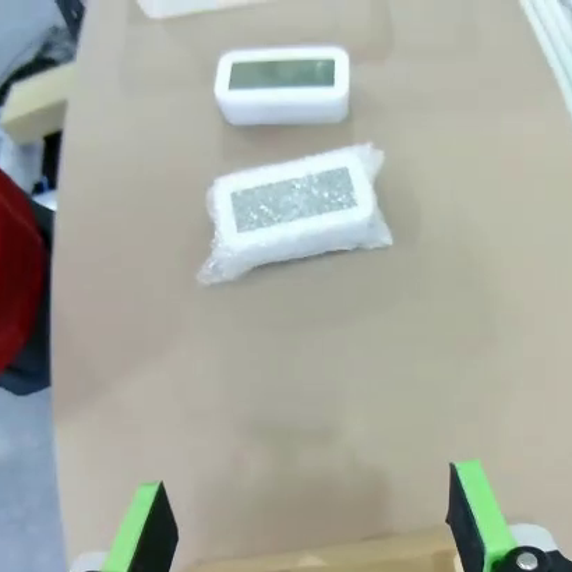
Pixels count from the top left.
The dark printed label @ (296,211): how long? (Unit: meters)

0.107 m.

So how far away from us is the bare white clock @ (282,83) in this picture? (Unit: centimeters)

46.6 cm.

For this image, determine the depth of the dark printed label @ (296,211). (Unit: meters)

0.431 m.

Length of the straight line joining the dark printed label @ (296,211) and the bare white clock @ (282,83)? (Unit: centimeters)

15.3 cm.

